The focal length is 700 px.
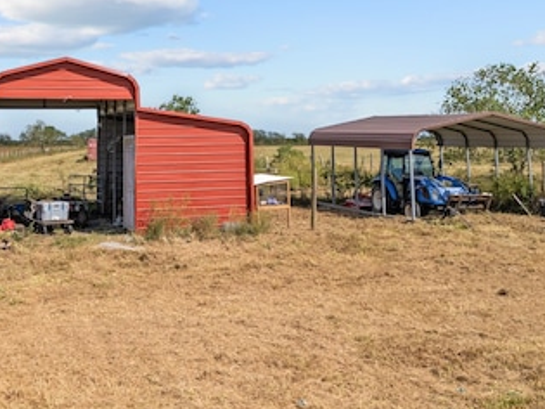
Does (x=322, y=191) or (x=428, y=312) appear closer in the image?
(x=428, y=312)

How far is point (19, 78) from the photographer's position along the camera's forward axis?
1529 centimetres

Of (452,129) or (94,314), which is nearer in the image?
(94,314)

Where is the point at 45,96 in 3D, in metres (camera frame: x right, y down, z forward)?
(-5.21, -2.49, 15.48)

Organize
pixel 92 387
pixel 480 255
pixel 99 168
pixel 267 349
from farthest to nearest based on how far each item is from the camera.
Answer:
pixel 99 168 > pixel 480 255 > pixel 267 349 > pixel 92 387

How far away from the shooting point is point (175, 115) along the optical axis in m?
16.4

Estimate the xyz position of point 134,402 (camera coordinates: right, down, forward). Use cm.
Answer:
(-114, 163, 572)

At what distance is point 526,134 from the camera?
20374 mm

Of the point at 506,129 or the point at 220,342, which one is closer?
the point at 220,342

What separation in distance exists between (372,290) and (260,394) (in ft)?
14.9

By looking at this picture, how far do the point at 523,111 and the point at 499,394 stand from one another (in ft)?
63.4

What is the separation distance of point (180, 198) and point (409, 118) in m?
8.27

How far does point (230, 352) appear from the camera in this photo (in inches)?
280

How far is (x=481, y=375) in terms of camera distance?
667 cm

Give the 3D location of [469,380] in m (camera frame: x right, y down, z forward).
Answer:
(1.71, 1.54, 6.55)

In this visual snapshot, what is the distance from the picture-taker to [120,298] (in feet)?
31.1

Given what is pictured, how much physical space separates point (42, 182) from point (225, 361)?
2393 cm

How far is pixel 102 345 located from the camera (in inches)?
284

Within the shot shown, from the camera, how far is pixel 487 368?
6.86m

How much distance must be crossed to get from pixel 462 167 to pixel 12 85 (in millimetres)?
24646

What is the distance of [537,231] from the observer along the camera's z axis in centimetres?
1658

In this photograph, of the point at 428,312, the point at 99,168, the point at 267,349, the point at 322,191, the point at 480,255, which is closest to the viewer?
the point at 267,349

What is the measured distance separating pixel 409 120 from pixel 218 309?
13.3 meters
